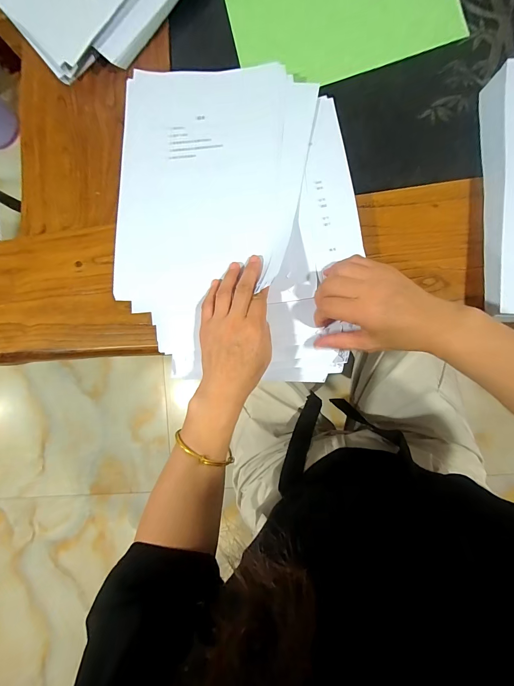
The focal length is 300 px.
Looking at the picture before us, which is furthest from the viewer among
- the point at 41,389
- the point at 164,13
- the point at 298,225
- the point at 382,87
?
the point at 41,389

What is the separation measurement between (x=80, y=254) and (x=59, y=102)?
0.258 metres

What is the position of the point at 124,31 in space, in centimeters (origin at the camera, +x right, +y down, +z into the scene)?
(-19.6, -46.1, 44.2)

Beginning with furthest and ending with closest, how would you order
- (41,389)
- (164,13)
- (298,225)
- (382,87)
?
(41,389), (164,13), (382,87), (298,225)

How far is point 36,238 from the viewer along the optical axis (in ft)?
1.492

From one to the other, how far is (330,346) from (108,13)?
1.916 ft

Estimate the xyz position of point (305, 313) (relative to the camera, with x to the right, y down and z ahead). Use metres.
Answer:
(0.058, -0.035, 0.357)

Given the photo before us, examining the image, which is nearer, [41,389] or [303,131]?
[303,131]

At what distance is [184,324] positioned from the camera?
376 millimetres

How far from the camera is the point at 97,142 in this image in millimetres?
454

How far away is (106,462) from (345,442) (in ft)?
3.669

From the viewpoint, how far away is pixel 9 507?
1.292 metres

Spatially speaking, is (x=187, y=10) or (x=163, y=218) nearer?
(x=163, y=218)

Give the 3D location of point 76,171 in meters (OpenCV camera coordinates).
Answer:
(-0.278, -0.263, 0.459)

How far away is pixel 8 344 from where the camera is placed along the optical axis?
456mm

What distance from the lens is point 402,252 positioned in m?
0.371

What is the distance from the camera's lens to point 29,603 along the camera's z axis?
1.236 metres

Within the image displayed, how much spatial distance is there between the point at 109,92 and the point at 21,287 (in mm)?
329

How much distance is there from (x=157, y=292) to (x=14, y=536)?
59.78 inches

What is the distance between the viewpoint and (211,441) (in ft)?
0.981

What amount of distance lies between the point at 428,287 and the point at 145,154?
0.403 m

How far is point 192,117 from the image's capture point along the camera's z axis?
399 mm

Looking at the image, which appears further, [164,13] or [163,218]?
[164,13]
